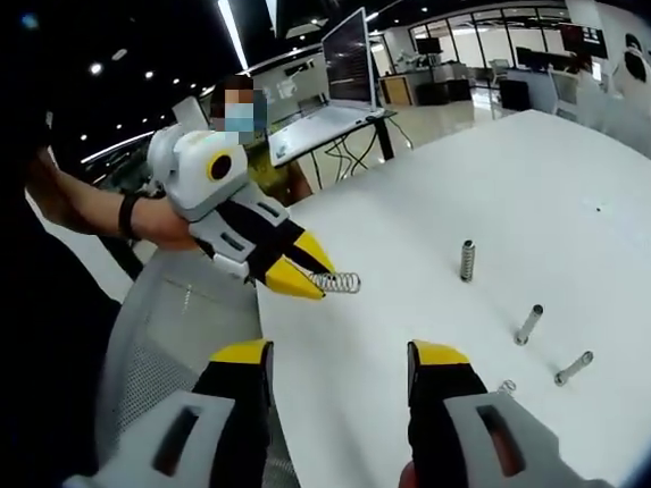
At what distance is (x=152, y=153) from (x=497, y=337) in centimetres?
36.1

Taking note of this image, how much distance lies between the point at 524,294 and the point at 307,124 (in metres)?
0.634

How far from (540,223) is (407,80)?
484.5cm

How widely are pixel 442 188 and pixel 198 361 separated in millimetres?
497

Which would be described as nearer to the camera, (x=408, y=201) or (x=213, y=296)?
(x=213, y=296)

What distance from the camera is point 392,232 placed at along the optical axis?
376 mm

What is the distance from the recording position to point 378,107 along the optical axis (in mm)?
450

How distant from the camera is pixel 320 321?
0.969 feet

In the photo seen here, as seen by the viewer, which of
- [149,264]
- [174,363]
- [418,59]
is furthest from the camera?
[418,59]

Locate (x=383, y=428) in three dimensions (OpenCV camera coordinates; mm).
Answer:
(51, 172, 170)

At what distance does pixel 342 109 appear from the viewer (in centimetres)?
58.0

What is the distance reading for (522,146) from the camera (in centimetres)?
43.3

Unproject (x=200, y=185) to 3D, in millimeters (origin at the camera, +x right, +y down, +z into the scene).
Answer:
(-100, -46, 170)

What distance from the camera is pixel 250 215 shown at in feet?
0.714

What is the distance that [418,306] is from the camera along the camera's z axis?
0.259 meters

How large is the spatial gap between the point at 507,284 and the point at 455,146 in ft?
1.502

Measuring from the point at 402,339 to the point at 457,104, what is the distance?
4.872 meters

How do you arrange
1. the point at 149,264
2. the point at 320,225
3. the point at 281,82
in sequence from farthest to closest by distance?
1. the point at 281,82
2. the point at 320,225
3. the point at 149,264

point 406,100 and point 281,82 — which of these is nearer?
point 406,100

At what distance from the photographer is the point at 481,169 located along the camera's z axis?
420 mm

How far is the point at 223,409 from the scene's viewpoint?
55 millimetres

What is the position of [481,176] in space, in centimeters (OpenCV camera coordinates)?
(31.6, -13.8, 40.3)

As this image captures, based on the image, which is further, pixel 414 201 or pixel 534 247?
pixel 414 201
